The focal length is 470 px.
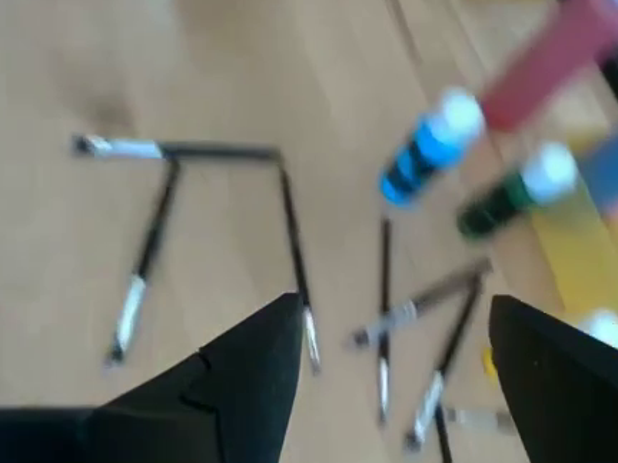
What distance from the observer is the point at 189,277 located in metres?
0.295

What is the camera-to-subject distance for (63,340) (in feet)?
0.877

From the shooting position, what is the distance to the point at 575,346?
73 millimetres

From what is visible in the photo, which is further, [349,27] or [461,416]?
[349,27]

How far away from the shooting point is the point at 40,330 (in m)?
0.267

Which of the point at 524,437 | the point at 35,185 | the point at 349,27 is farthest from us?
the point at 349,27

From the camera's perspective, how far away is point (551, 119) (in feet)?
1.417

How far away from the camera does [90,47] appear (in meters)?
0.339

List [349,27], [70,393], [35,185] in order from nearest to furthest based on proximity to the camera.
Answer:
[70,393]
[35,185]
[349,27]

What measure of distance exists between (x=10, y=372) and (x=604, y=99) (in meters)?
0.555

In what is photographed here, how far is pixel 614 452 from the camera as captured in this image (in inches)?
2.32

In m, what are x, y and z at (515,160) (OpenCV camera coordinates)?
(0.186, -0.064, 0.400)

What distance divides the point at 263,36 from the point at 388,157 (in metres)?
0.140

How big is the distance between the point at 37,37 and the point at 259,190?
0.587 ft

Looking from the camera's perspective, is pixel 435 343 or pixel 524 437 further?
pixel 435 343

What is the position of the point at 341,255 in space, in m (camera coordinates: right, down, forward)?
(0.023, 0.016, 0.325)

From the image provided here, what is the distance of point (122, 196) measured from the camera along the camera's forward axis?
0.999 feet

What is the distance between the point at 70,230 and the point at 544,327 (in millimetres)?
278

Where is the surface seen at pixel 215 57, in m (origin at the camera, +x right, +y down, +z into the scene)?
(-0.070, -0.131, 0.361)

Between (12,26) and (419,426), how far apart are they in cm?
37.5

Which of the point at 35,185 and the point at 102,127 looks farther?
the point at 102,127

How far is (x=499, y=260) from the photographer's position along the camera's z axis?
356 mm

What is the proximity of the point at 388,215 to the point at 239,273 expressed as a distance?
11.9cm
